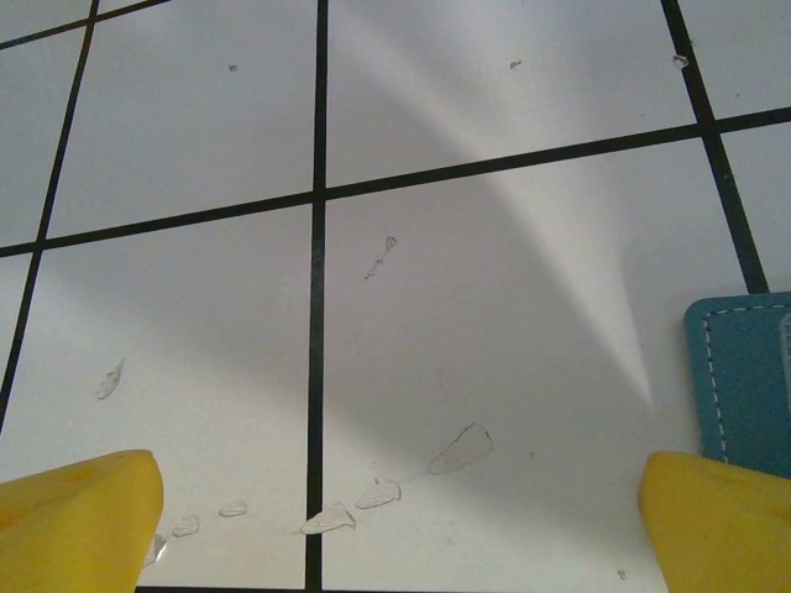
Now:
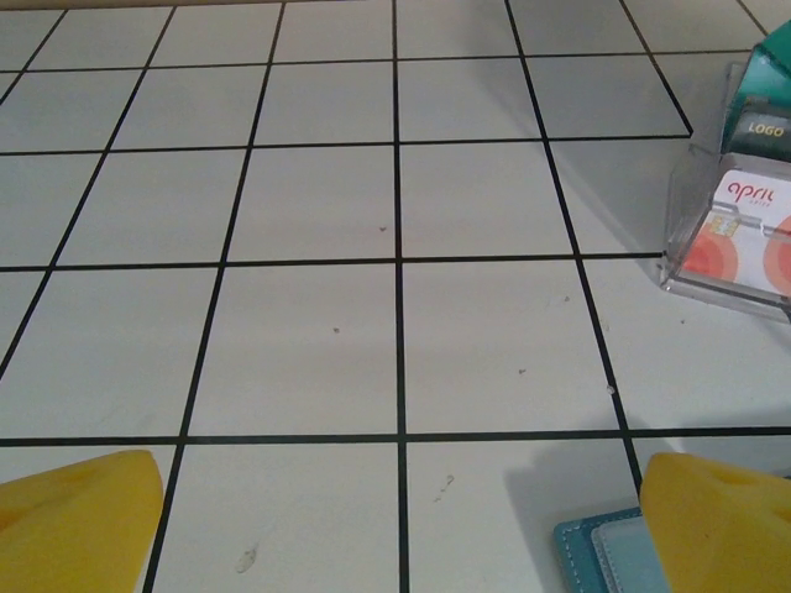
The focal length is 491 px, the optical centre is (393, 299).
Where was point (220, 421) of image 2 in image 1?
[84, 215]
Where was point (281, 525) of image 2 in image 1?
[152, 335]
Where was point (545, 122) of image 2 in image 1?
out of view
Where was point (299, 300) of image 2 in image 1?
[185, 41]
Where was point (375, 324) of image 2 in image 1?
[286, 47]
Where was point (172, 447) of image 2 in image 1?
[29, 256]
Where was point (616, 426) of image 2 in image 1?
[689, 120]
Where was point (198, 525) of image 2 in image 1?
[55, 346]
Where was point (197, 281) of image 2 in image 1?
[62, 48]
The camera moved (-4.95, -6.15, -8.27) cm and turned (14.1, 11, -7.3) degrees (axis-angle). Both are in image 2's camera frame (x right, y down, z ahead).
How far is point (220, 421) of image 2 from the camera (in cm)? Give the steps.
Match in image 1: (84, 215)
Lens distortion: small
With the camera's turn undone = (84, 215) rotated by (-14.1, -11, 7.3) degrees = (-50, 283)
Disparity in x = -50 - 220 = -270 px
Pixels from centre = -50 - 393 = -443 px
Depth = (focal length * move right - pixels from centre * move ahead) / disparity = (491 * (-4.95) - (-443) * (-8.27)) / (-270) = (-2430.45 - 3663.61) / (-270) = -6094.06 / (-270) = 22.6 cm
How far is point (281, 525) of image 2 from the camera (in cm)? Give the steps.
Match in image 1: (152, 335)
Lens distortion: small
With the camera's turn undone = (152, 335) rotated by (-14.1, -11, 7.3) degrees = (-6, 430)
Disparity in x = -6 - 281 = -287 px
Pixels from centre = -6 - 393 = -399 px
Depth = (focal length * move right - pixels from centre * move ahead) / disparity = (491 * (-4.95) - (-399) * (-8.27)) / (-287) = (-2430.45 - 3299.73) / (-287) = -5730.18 / (-287) = 20.0 cm
